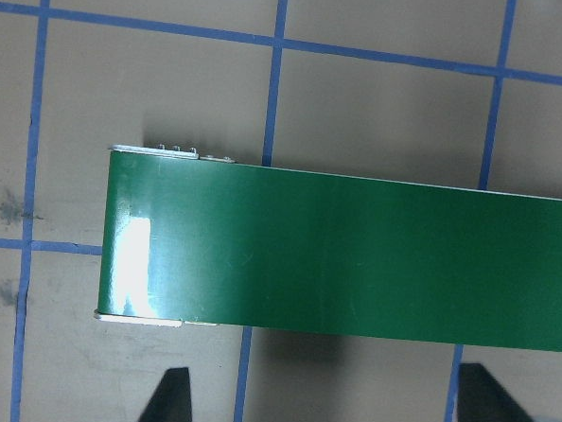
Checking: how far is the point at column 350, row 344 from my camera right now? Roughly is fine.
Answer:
49 cm
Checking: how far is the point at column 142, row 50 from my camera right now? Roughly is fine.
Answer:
46 cm
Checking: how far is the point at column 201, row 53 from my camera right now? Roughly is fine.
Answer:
46 cm
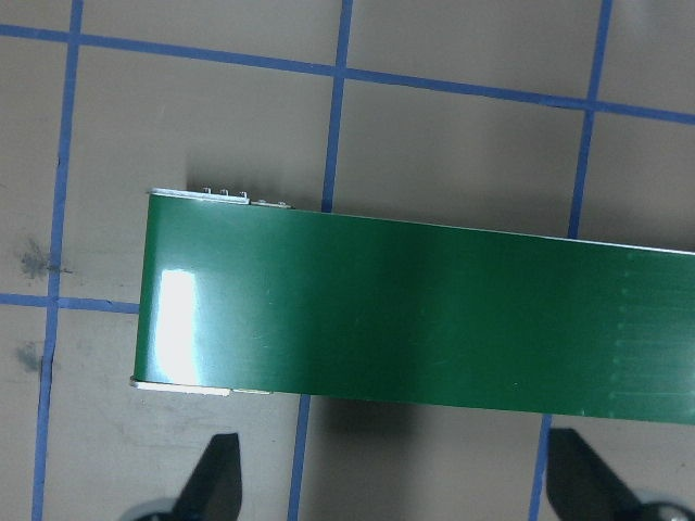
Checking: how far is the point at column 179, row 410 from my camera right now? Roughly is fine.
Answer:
48 cm
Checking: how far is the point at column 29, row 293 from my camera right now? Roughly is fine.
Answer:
46 cm
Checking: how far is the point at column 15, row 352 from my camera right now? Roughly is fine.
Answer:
46 cm
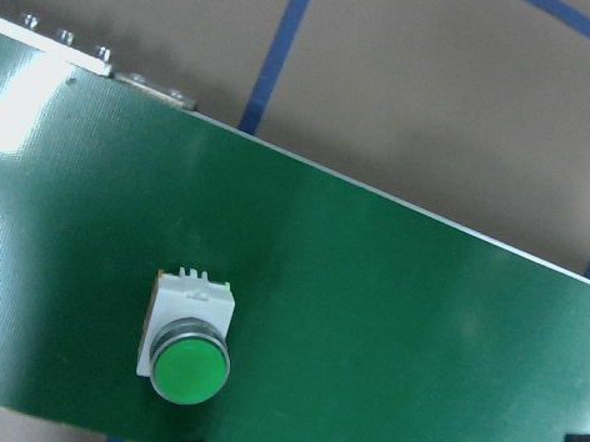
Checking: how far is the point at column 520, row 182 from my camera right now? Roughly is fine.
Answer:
35 cm
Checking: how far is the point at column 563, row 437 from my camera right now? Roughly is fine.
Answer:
31 cm
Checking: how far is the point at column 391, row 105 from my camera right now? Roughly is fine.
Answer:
32 cm
